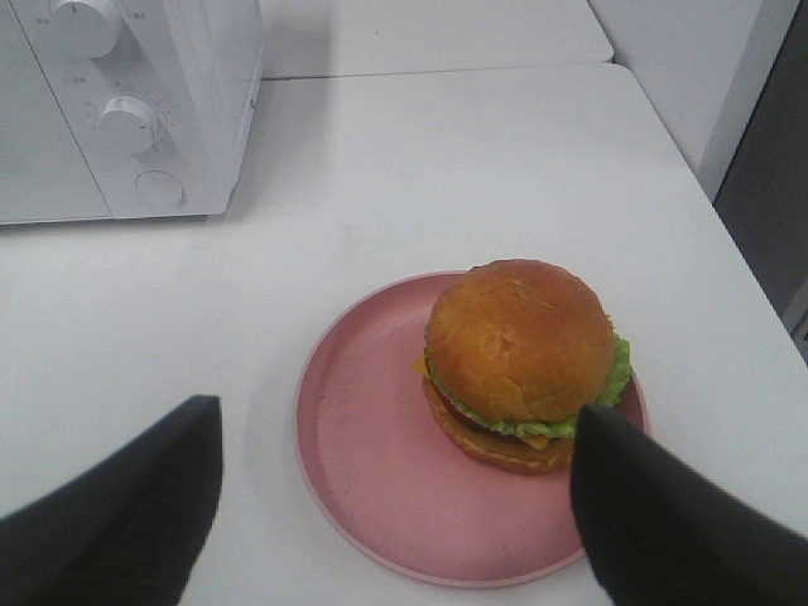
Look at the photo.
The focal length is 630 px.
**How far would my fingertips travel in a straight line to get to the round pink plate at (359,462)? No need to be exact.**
Approximately 10 inches.

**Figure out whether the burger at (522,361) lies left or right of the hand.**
Right.

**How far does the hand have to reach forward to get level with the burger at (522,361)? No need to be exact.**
Approximately 7 inches.

